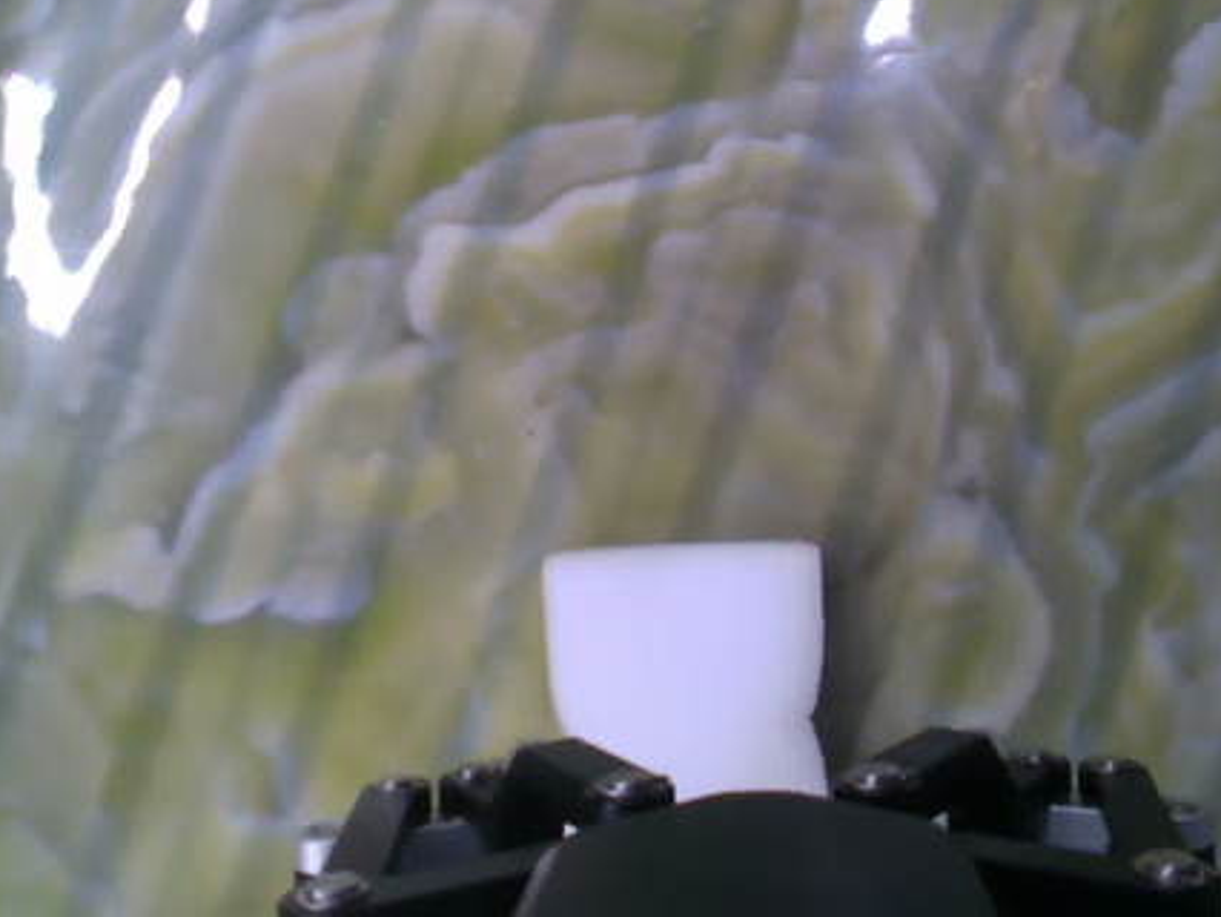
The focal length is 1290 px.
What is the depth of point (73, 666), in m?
0.342
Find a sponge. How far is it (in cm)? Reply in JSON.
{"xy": [683, 620], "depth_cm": 31.9}
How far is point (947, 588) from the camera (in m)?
0.352
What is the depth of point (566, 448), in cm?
35.1
